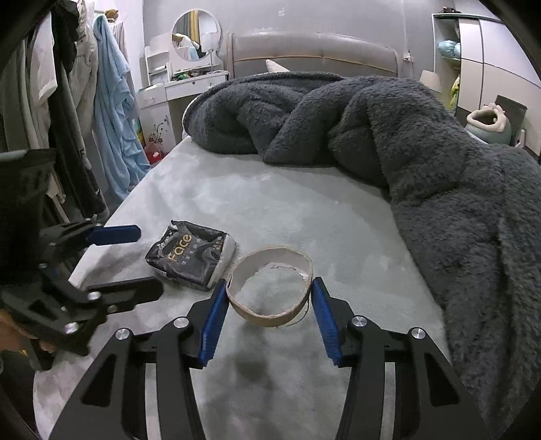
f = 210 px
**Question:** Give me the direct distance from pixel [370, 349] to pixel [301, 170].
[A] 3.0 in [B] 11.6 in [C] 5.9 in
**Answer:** [B]

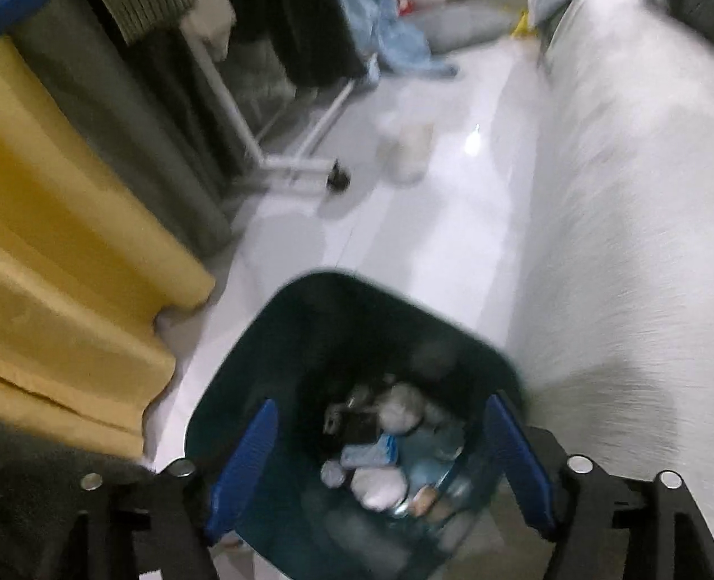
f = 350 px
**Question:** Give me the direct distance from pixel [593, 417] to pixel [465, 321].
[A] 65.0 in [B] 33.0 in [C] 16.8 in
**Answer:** [C]

